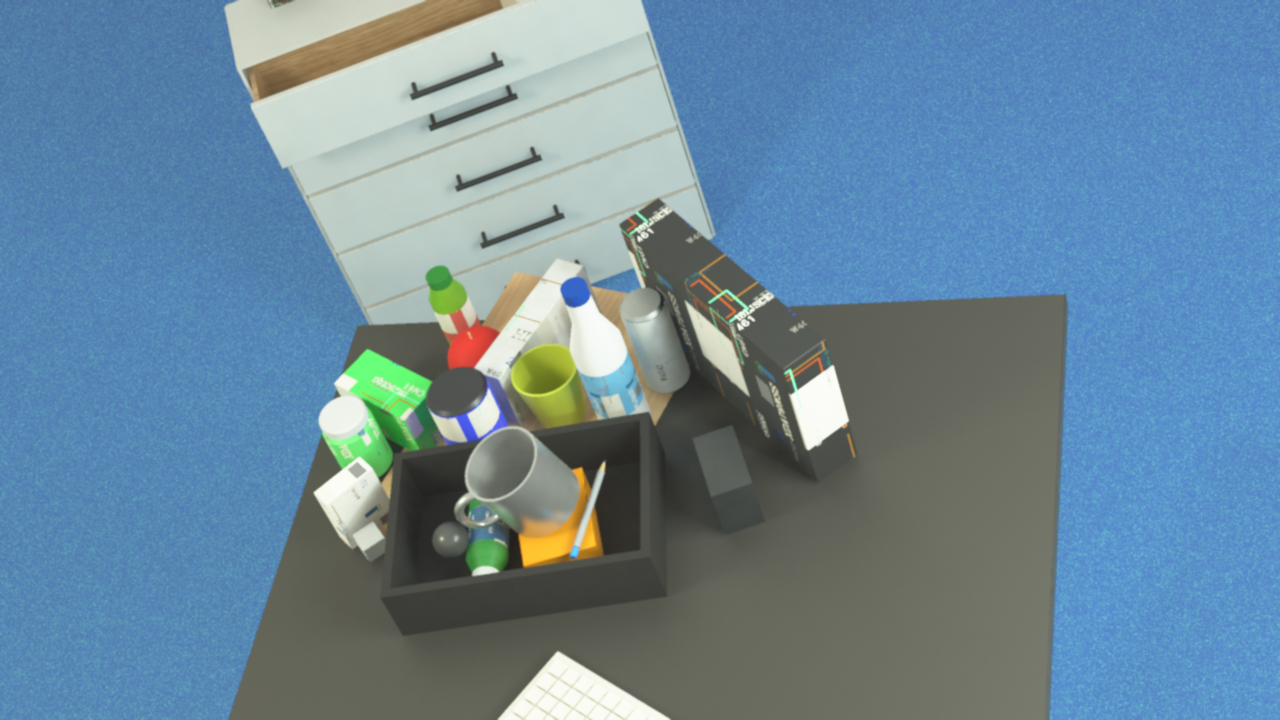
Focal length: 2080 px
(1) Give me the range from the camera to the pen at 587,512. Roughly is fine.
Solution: Roughly 7 ft.
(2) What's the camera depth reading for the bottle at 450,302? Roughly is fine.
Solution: Roughly 8 ft.
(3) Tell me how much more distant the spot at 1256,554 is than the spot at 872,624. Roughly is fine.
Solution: Roughly 3 ft.
